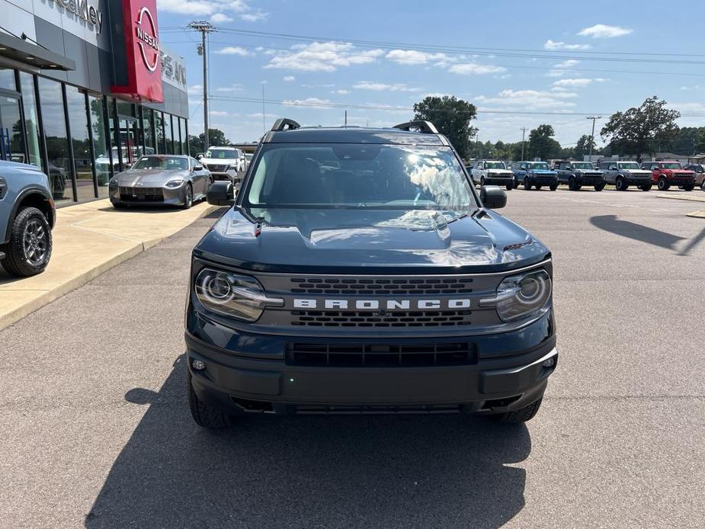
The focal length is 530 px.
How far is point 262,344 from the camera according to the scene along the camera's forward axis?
239 centimetres

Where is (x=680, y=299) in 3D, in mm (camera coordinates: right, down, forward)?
(3940, 425, 6312)

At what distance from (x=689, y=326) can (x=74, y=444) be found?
217 inches

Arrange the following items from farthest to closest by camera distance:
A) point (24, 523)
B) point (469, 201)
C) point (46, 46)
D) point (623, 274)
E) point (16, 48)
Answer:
point (46, 46) > point (16, 48) > point (623, 274) > point (469, 201) > point (24, 523)

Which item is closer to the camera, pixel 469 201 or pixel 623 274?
pixel 469 201

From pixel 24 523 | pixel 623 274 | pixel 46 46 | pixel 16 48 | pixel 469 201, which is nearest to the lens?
pixel 24 523

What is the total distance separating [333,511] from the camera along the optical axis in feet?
8.04

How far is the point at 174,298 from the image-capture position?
6012 millimetres

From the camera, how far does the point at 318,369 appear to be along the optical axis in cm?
234

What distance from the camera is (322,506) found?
248 centimetres

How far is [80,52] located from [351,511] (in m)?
16.8

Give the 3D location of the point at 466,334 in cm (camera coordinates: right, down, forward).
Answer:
(53, 32, 242)

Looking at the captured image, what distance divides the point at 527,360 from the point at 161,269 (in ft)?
20.4

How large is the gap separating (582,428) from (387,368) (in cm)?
165

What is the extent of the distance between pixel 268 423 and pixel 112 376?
1420 mm

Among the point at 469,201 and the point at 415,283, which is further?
the point at 469,201

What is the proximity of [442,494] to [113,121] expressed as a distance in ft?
62.0

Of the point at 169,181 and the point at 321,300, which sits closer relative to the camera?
the point at 321,300

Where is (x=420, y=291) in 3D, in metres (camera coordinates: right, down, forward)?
(0.31, 0.12, 2.42)

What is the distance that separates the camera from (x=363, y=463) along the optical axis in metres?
2.84

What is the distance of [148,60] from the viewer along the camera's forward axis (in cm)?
1908

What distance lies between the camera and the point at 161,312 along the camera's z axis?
5488 mm

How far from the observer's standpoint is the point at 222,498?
2523 millimetres
